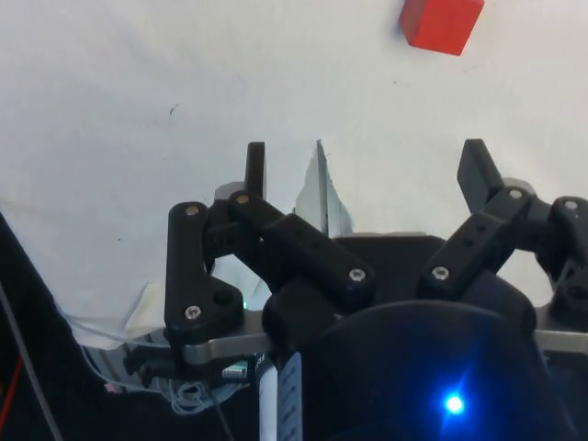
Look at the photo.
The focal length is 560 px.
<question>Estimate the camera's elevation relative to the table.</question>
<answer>It's 497 mm up.</answer>
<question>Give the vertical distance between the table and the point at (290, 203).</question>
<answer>It's 0 mm up.</answer>
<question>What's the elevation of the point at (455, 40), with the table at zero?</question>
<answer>It's 52 mm up.</answer>
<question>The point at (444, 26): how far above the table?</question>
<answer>Its height is 52 mm.</answer>
